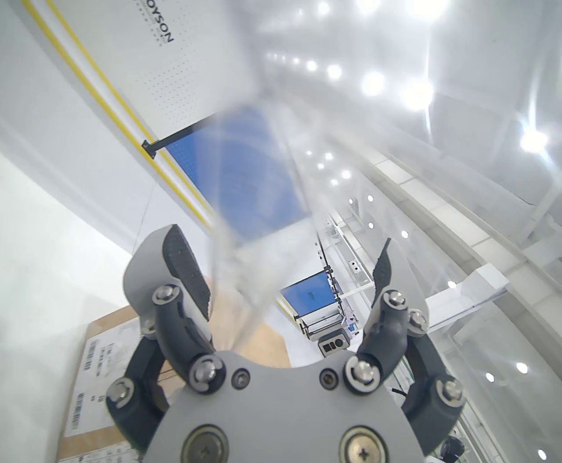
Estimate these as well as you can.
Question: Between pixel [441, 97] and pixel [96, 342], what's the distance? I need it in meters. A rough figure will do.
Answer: Approx. 9.7 m.

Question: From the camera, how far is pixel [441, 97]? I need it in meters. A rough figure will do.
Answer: Approx. 6.7 m.

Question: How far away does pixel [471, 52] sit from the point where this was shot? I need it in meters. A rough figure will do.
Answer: Approx. 4.8 m.

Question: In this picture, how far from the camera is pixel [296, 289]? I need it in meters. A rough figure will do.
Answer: Approx. 3.9 m.

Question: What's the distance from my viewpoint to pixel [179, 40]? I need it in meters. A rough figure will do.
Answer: Approx. 1.4 m.

